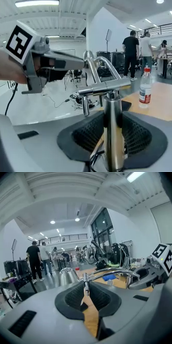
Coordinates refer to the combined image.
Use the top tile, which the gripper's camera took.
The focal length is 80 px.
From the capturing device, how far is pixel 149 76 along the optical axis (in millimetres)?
285

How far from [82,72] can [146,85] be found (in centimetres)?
378.2

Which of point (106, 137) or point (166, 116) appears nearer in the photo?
point (106, 137)

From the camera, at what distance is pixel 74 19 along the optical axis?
2.783 m

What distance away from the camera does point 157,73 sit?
88.63 inches

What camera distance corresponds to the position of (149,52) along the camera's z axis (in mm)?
1899

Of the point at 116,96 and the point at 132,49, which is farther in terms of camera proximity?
the point at 132,49

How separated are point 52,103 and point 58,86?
139.9cm

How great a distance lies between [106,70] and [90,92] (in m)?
1.402

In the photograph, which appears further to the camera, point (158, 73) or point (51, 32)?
point (51, 32)

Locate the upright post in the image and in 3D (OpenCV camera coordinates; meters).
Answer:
(113, 125), at (0.033, 0.055, 0.096)

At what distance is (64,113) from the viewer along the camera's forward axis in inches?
69.99

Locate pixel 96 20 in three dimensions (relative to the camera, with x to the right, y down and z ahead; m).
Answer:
(0.190, -2.465, 2.354)

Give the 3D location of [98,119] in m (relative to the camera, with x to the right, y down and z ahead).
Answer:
(0.013, 0.041, 0.094)

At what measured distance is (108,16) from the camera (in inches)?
97.68

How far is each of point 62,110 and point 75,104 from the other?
13.28 inches

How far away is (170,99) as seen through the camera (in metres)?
0.305

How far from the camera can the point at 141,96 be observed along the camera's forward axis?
32.9 cm
